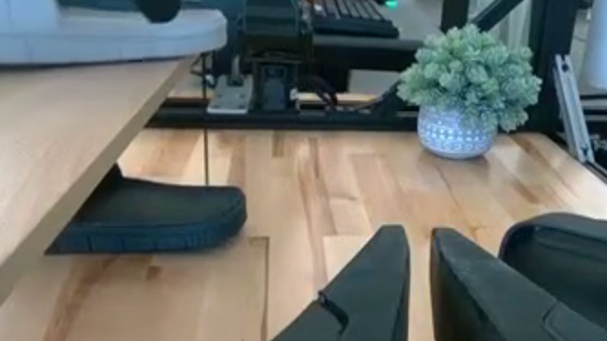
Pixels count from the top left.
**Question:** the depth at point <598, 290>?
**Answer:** 34.8 cm

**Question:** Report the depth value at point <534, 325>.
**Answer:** 6.6 cm

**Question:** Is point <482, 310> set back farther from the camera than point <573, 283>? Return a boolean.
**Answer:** False

